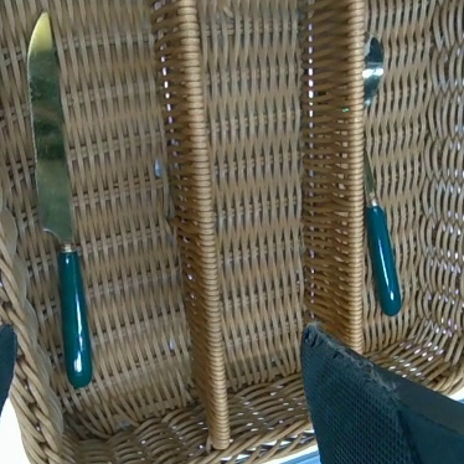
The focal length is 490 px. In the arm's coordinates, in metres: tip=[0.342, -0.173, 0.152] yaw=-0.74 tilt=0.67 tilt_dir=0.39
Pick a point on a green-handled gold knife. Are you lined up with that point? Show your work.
Green-handled gold knife: at (52, 173)
Where the gripper would land if it went straight down: (88, 245)
Offset right in the image ~ -0.017 m
Offset up in the image ~ 0.038 m
Image right, in the arm's axes = (cos(yaw), sin(yaw)) = (cos(-0.74), sin(-0.74)) = (0.738, -0.674)
Image up, in the arm's axes = (-sin(yaw), cos(yaw)) = (0.674, 0.738)
Move = offset right * image right + offset up * image up = -0.017 * (0.738, -0.674) + 0.038 * (0.674, 0.738) = (0.013, 0.040) m
New position = tip + move = (0.342, -0.173) + (0.013, 0.040) = (0.355, -0.133) m
Length of the move = sqrt(0.013**2 + 0.040**2) = 0.042 m
Lined up (within 0.02 m)? 0.042 >= 0.02, so no
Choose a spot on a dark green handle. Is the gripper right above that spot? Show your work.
Dark green handle: at (380, 247)
Where the gripper would land if it went straight down: (88, 245)
Offset right in the image ~ 0.188 m
Offset up in the image ~ -0.011 m
Image right, in the arm's axes = (cos(yaw), sin(yaw)) = (cos(-0.74), sin(-0.74)) = (0.738, -0.674)
Image up, in the arm's axes = (-sin(yaw), cos(yaw)) = (0.674, 0.738)
Move = offset right * image right + offset up * image up = 0.188 * (0.738, -0.674) + (-0.011) * (0.674, 0.738) = (0.131, -0.135) m
New position = tip + move = (0.342, -0.173) + (0.131, -0.135) = (0.473, -0.308) m
Length of the move = sqrt(0.131**2 + (-0.135)**2) = 0.188 m
Lined up (within 0.02 m)? 0.188 >= 0.02, so no
